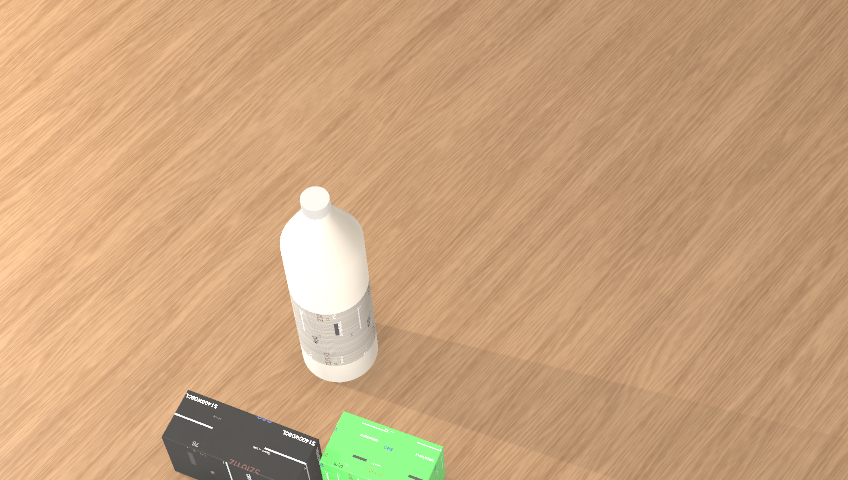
Q: What is the Euclidean distance between the box at (236, 444) and the bottle at (329, 288)?
A: Approximately 20 cm
Q: What depth does the camera see the bottle at (329, 288) at?
A: Approximately 169 cm
Q: How far back from the lens is the spot at (791, 376)?
A: Approximately 185 cm
Q: What's the depth to the spot at (205, 474)?
A: Approximately 178 cm
Q: How far does the camera sit from the box at (236, 444)?
A: Approximately 174 cm
